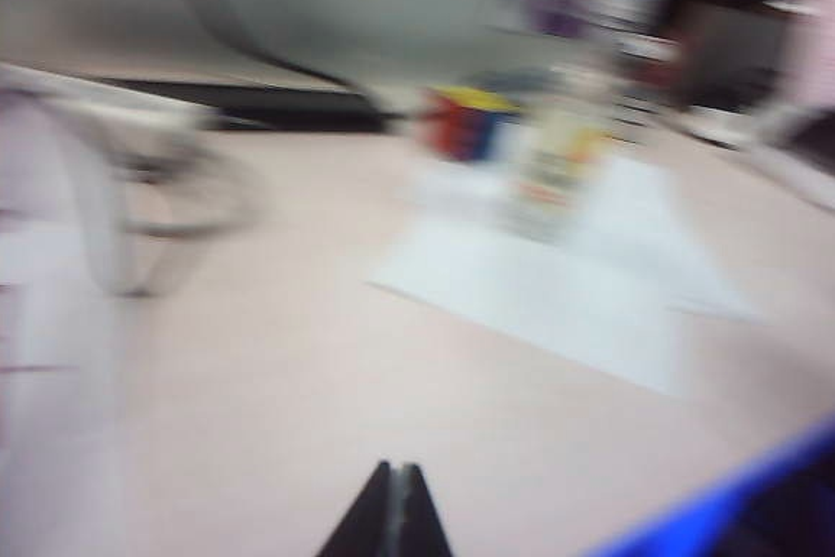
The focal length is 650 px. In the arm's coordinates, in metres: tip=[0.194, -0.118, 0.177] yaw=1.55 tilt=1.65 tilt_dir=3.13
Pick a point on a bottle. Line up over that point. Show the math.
Bottle: pixel (563, 151)
Going straight down, the gripper lands: below the picture
Offset right in the picture ~ 0.102 m
Offset up in the picture ~ 0.403 m
Picture right, in the arm's axes = (cos(yaw), sin(yaw)) = (cos(1.55), sin(1.55)) = (0.021, 1.000)
Picture up, in the arm's axes = (-sin(yaw), cos(yaw)) = (-1.000, 0.021)
Move = offset right * picture right + offset up * picture up = 0.102 * (0.021, 1.000) + 0.403 * (-1.000, 0.021) = (-0.401, 0.110) m
Goal = tip + move = (0.194, -0.118) + (-0.401, 0.110) = (-0.207, -0.008) m
Distance to move = sqrt((-0.401)**2 + 0.110**2) = 0.416 m
Lined up already (within 0.02 m)? 0.416 >= 0.02, so no
